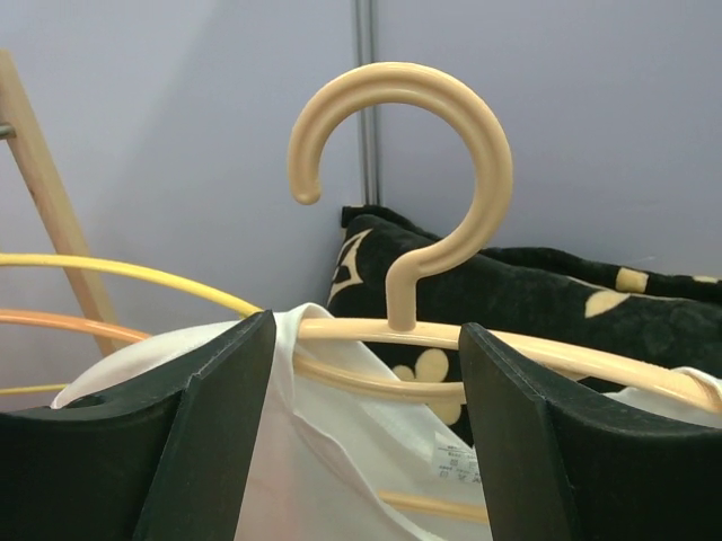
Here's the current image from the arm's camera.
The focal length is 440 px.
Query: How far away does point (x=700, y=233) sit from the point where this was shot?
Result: Its depth is about 21 inches.
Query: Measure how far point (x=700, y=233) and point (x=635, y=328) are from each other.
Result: Around 7 inches, point to point.
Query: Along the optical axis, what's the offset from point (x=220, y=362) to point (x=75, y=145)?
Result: Roughly 14 inches farther from the camera.
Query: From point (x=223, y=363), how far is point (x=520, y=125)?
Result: approx 25 inches
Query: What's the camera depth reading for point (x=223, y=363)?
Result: Somewhere near 4 inches.
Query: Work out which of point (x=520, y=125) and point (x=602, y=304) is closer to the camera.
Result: Point (x=602, y=304), it seems.
